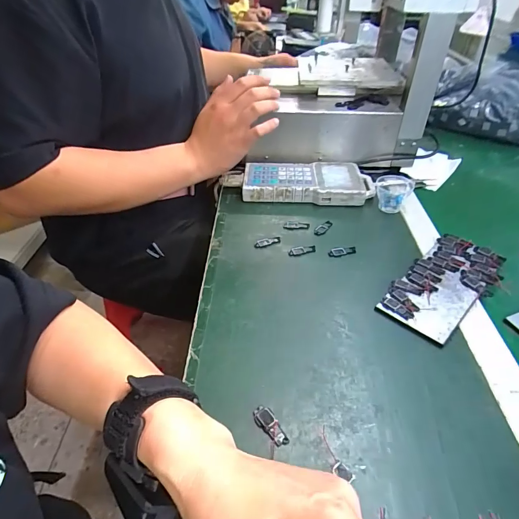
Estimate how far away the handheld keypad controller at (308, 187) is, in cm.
63.4
